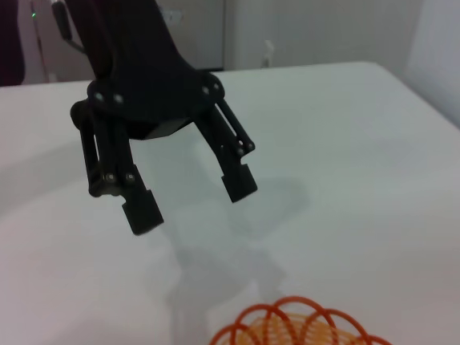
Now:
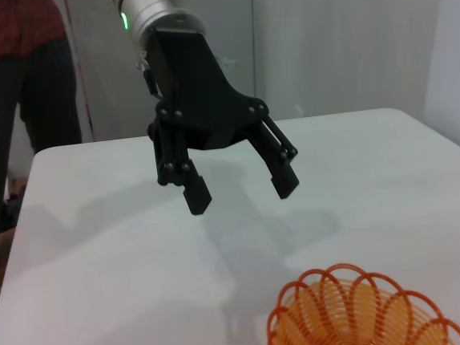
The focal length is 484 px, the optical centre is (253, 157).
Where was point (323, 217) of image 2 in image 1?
[281, 202]
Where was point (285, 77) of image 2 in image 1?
[258, 7]
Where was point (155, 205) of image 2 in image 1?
[79, 177]
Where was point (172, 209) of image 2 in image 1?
hidden
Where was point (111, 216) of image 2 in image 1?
[23, 190]
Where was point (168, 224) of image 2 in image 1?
[93, 204]
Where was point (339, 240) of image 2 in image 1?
[297, 233]
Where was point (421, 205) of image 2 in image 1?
[394, 190]
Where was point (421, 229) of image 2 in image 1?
[393, 222]
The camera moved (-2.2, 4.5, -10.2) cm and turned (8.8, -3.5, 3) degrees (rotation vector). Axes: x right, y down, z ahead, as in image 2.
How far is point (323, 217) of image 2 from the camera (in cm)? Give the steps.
In image 1: (281, 202)
Lens distortion: small
Corrected for the turn = (281, 202) rotated by (-8.8, 3.5, -3) degrees = (316, 277)
Shift in y = 277 − 217 = 60 px
Pixels from centre = 277 − 157 = 120 px
Depth = (focal length × move down − pixels from centre × move ahead) ÷ shift = (484 × 4.5 − 120 × (-10.2)) ÷ 60 = (2178 − (-1224)) ÷ 60 = 3402 ÷ 60 = 56.7 cm
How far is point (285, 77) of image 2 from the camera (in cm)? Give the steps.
In image 1: (258, 7)
Lens distortion: small
Corrected for the turn = (258, 7) rotated by (-8.8, 3.5, -3) degrees = (281, 84)
Shift in y = 84 − 77 = 7 px, too small to triangulate
Depth by eye ≈ 173.0 cm
